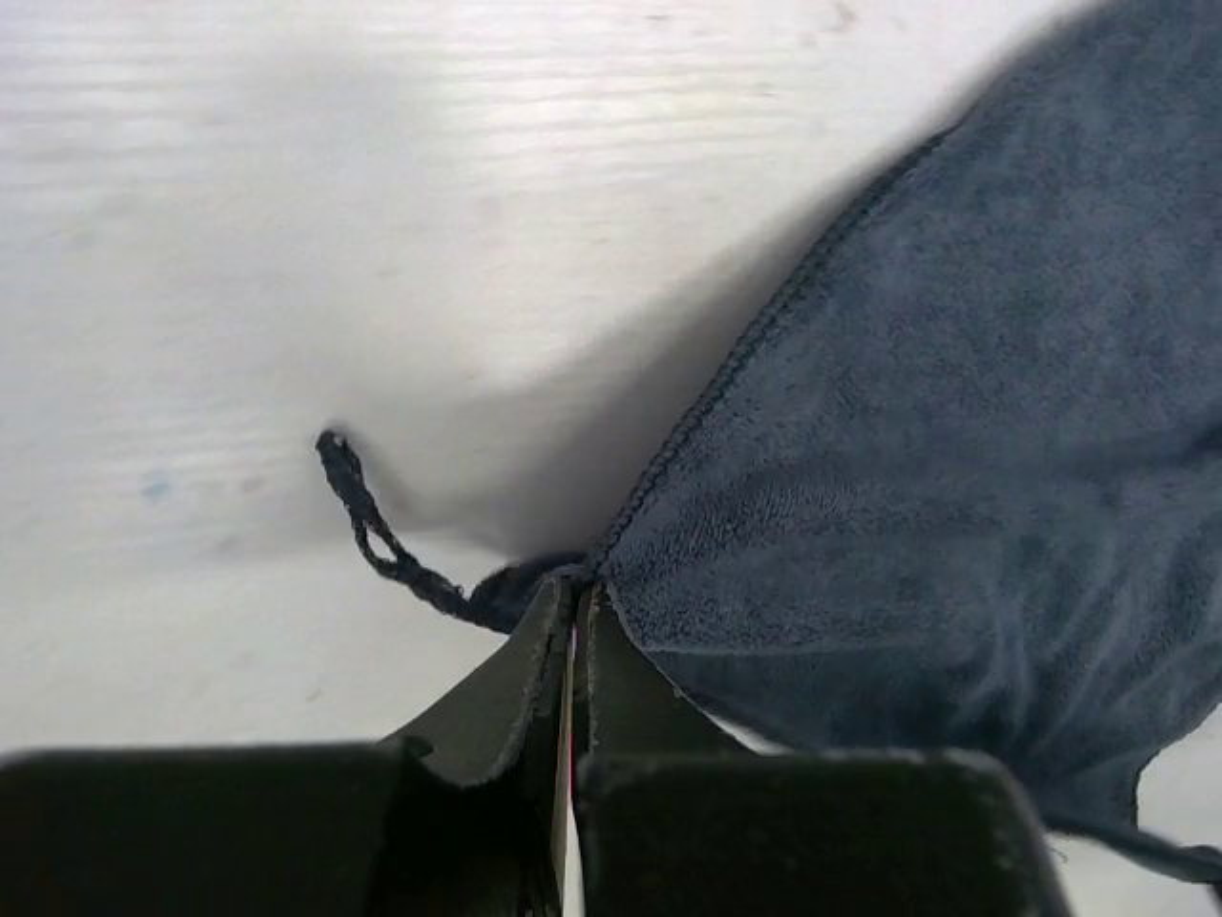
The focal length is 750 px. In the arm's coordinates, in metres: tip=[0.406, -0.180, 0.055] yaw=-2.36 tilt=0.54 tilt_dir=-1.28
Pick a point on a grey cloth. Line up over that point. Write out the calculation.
Grey cloth: at (927, 526)
Where the gripper would land: (544, 508)
Gap right in the picture ≈ 0.106 m
Gap up in the picture ≈ -0.014 m
Picture right, in the arm's axes = (cos(yaw), sin(yaw)) = (cos(-2.36), sin(-2.36)) = (-0.710, -0.704)
Picture up, in the arm's axes = (-sin(yaw), cos(yaw)) = (0.704, -0.710)
Move = gap right · picture right + gap up · picture up = 0.106 · (-0.710, -0.704) + (-0.014) · (0.704, -0.710) = (-0.085, -0.065) m
New position = tip + move = (0.406, -0.180) + (-0.085, -0.065) = (0.321, -0.245) m
Distance to move = √((-0.085)² + (-0.065)²) = 0.107 m
Lined up to begin with (within 0.02 m)? 0.107 ≥ 0.02, so no
